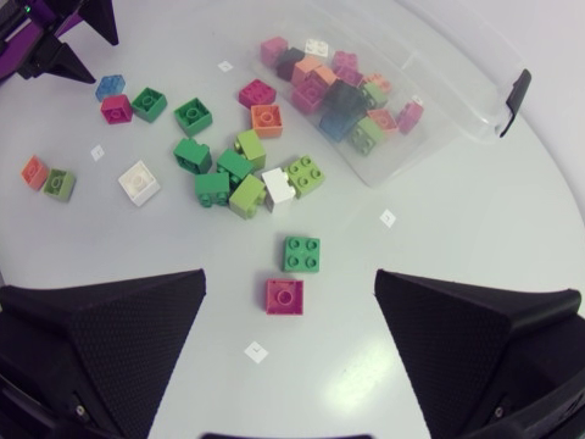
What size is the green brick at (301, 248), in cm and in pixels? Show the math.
True size ≈ 3.1 cm
Edges: (301, 237), (301, 271)
Apparent size = 271 - 237 = 34 px
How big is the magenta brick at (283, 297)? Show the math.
True size ≈ 3.3 cm
Edges: (266, 297), (302, 297)
Apparent size = 302 - 266 = 36 px
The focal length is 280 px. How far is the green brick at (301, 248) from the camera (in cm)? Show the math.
Depth = focal length × true size / apparent size = 280 × 3.1 / 34 = 25.5 cm
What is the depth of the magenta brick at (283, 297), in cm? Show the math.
Depth = focal length × true size / apparent size = 280 × 3.3 / 36 = 25.7 cm
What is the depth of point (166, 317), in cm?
7.2
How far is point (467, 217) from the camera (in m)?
0.314
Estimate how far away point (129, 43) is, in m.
0.329
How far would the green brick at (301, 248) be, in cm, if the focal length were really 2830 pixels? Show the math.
Depth = focal length × true size / apparent size = 2830 × 3.1 / 34 = 258.0 cm
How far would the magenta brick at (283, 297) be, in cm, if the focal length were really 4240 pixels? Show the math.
Depth = focal length × true size / apparent size = 4240 × 3.3 / 36 = 388.7 cm
